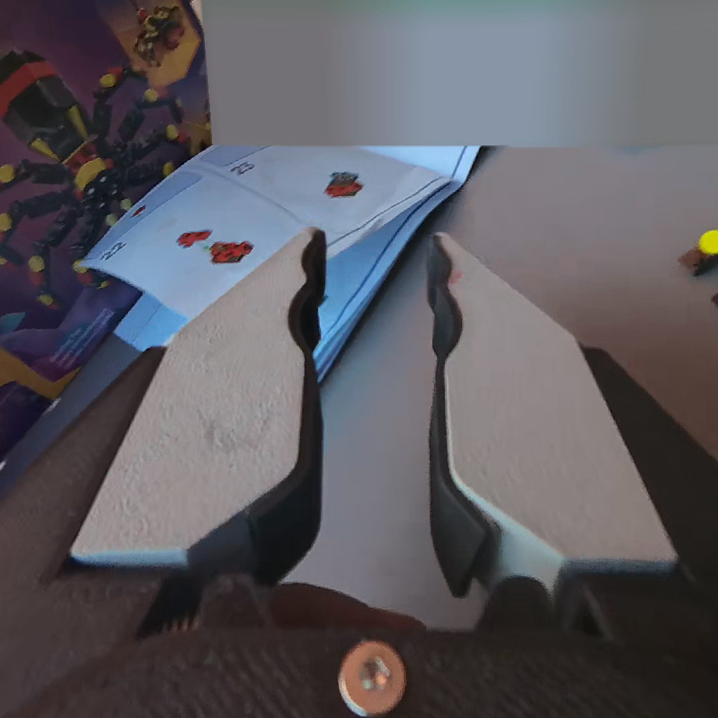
**depth from camera for pixel (x=21, y=551)**
about 6.9 centimeters

**From the camera's point of view, how much farther is pixel (x=121, y=324) than the open instruction booklet at (x=290, y=199)?**
about 3.4 centimeters

**Give me the range from the camera to pixel (x=176, y=554).**
about 6.8 centimeters

